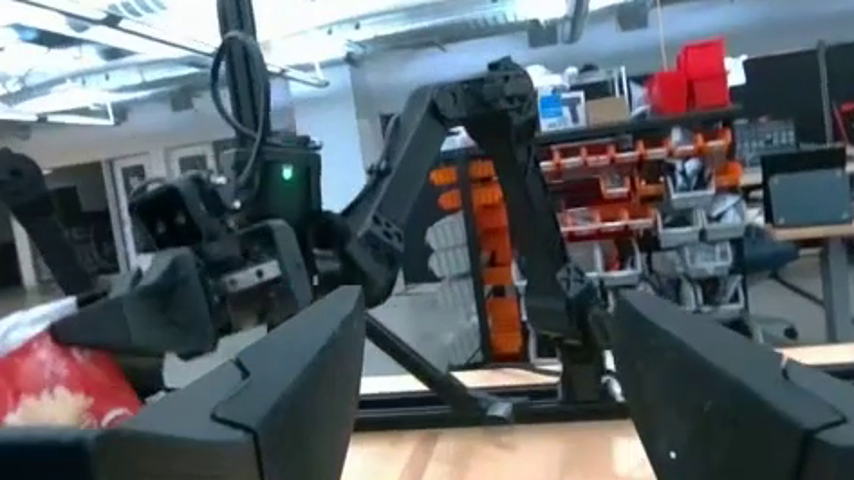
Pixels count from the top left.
Input: Is the red popcorn pack at a distance of less than 100mm from the tips of the gripper fingers?
Output: no
